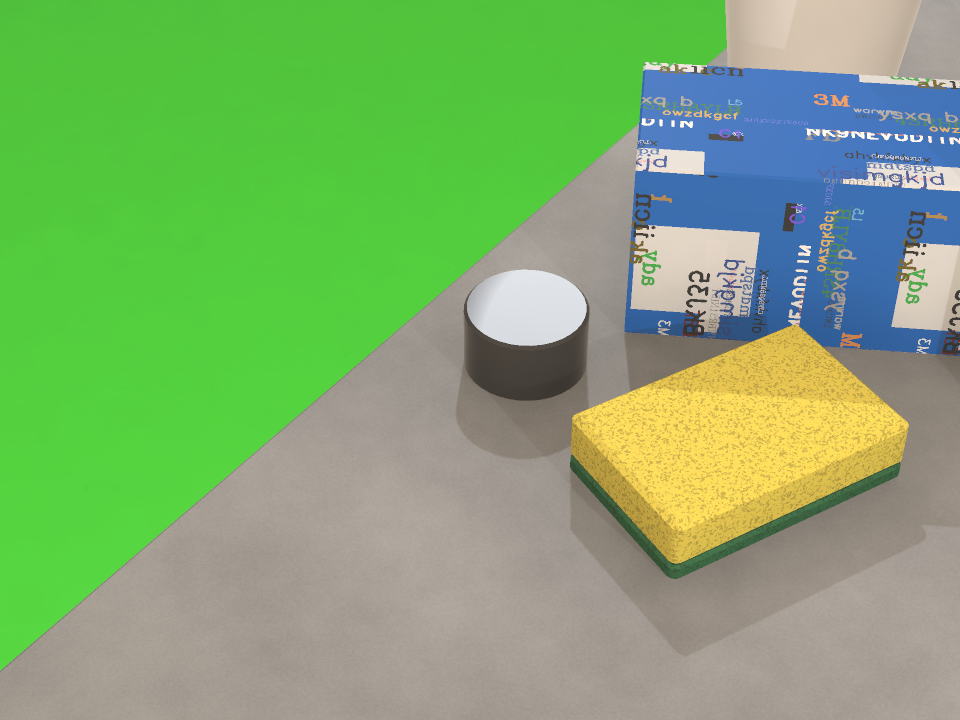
width check, the cylinder @ [526, 335] vs 10 cm: is it wider
(yes/no) -> no
What's the overall length of the sponge @ [735, 449]? Give it in cm. Number only. -> 9.5
What gripper opening do I need for the sponge @ [735, 449]? Give it in cm. Number only. -> 6.3
What is the depth value of the cylinder @ [526, 335]? Give it in cm. Number only. -> 61.6
